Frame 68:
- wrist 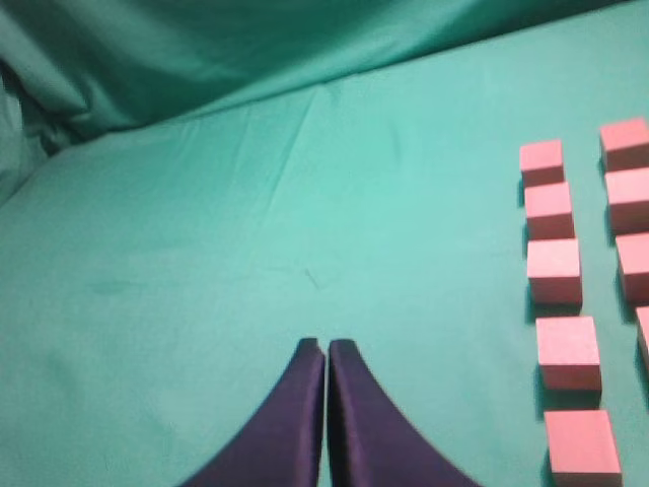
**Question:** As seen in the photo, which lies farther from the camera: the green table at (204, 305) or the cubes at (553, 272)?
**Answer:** green table

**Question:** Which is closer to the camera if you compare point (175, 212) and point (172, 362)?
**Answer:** point (172, 362)

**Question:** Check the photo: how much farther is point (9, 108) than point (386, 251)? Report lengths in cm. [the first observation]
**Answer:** 47.2

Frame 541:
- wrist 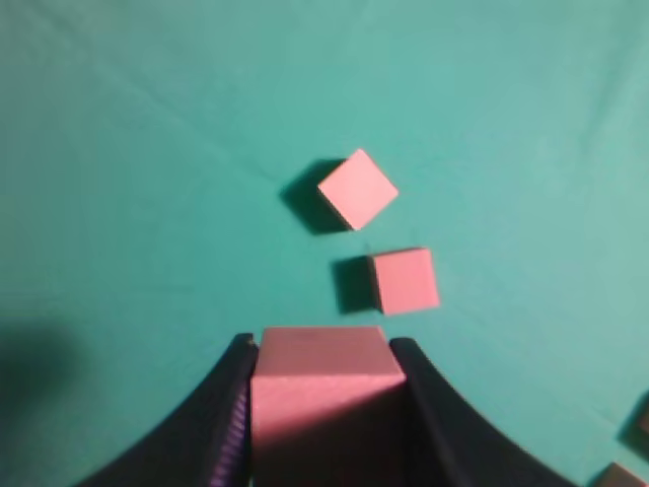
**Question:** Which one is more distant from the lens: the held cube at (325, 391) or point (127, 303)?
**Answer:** point (127, 303)

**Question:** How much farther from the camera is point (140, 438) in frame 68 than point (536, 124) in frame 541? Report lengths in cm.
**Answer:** 8.7

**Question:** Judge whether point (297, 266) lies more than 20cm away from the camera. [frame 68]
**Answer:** Yes.

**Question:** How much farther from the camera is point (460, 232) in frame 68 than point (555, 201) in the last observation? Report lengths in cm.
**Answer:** 10.2

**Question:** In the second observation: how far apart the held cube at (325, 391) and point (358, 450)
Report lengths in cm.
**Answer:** 1.4

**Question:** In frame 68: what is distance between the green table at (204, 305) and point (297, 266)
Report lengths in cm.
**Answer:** 9.7

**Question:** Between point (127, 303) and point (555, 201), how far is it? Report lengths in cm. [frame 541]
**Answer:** 25.2

